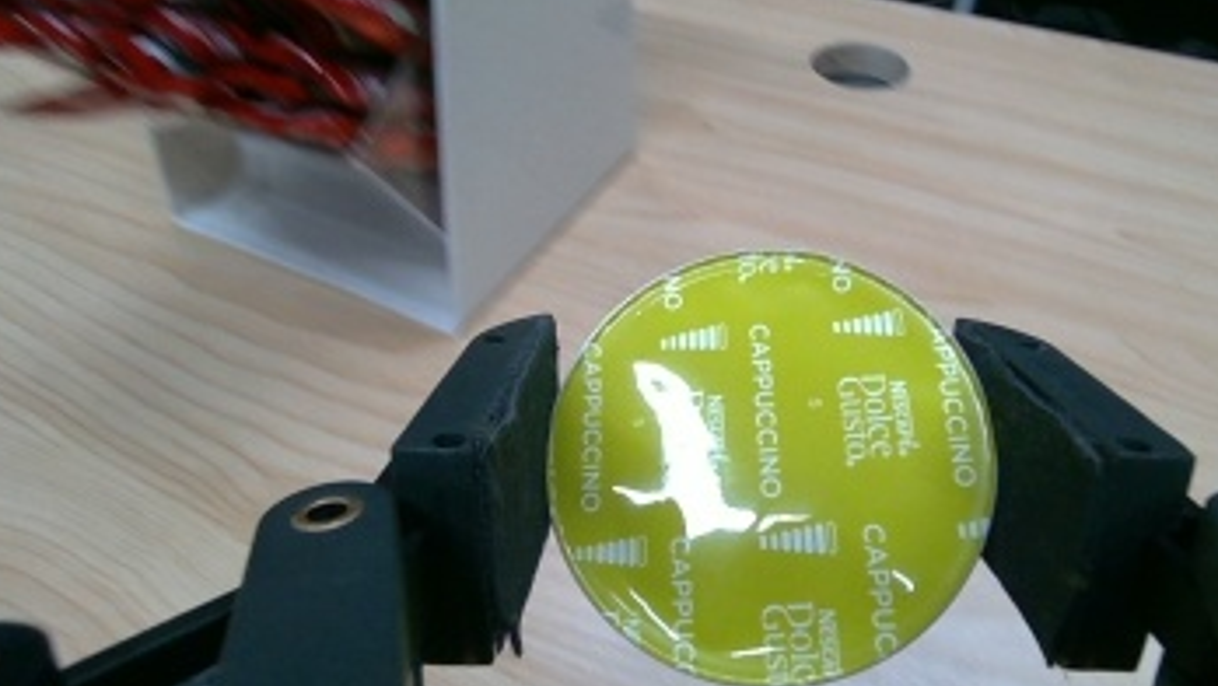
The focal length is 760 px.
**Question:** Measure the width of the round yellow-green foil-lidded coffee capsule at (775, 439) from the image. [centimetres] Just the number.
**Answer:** 4.4

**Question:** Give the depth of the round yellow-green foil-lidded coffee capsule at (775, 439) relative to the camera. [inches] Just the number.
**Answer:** 3.0

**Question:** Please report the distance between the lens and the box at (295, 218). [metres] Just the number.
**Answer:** 0.293

